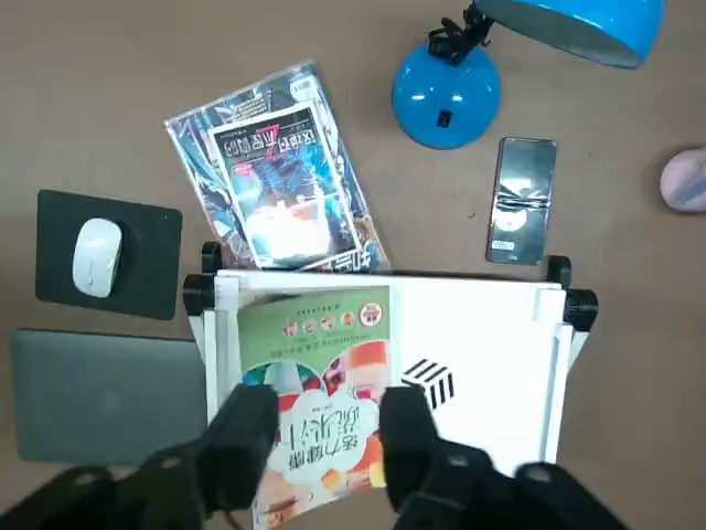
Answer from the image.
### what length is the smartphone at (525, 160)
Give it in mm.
167 millimeters

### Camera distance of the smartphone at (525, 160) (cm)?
56.8 centimeters

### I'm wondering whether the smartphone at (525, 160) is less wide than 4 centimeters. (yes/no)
No

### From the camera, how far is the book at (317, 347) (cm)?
44.6 centimeters

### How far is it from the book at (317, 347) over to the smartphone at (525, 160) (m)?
0.371 meters

